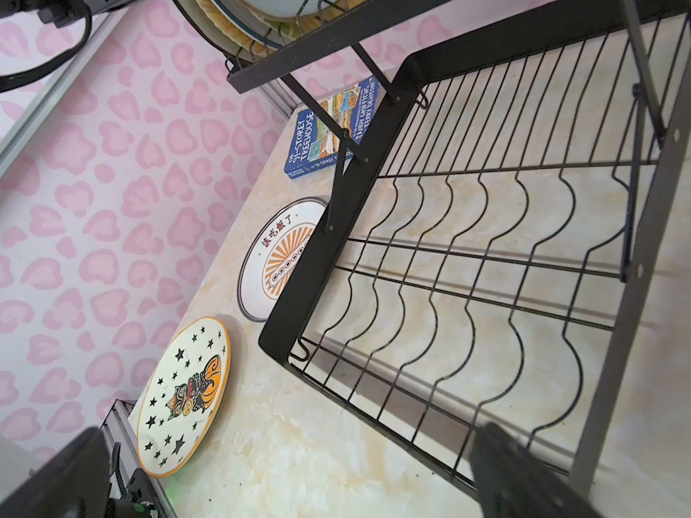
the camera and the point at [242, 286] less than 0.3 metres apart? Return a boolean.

False

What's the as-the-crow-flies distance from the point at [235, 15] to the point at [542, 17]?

Approximately 0.314 metres

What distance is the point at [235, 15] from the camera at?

Approximately 0.258 metres

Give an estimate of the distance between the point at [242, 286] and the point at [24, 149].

Approximately 0.435 metres

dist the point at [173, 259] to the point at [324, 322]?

Approximately 0.472 metres

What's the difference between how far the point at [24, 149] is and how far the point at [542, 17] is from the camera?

Approximately 0.147 metres

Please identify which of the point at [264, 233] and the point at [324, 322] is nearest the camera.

The point at [324, 322]

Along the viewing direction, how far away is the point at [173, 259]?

Approximately 0.761 metres

